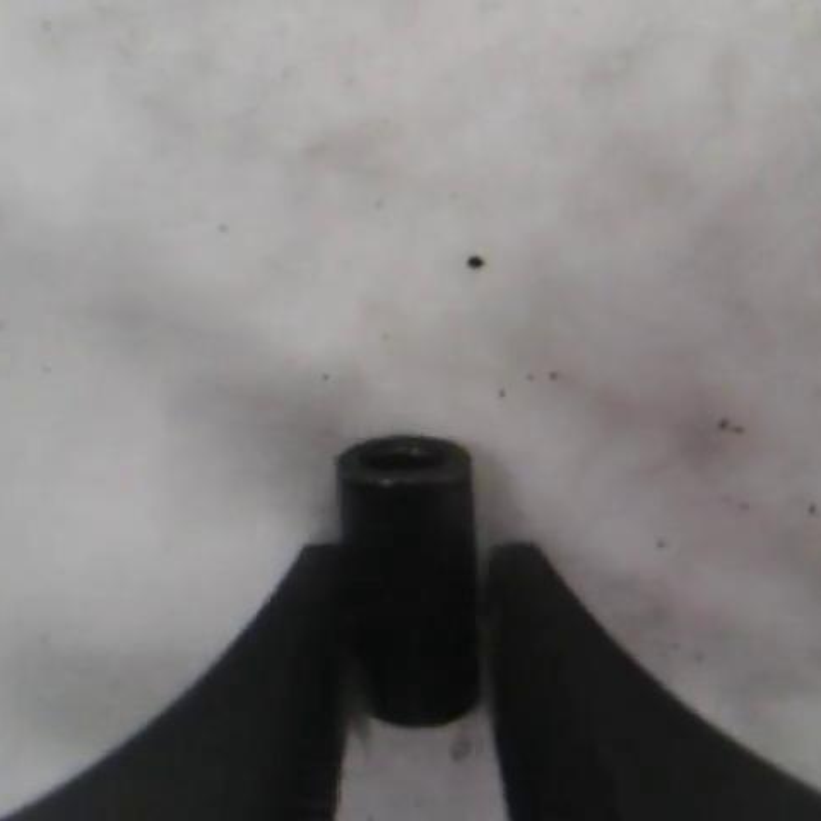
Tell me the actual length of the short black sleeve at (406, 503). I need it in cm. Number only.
3.7

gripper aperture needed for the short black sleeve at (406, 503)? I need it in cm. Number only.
1.6

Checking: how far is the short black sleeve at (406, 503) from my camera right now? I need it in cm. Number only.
10.3

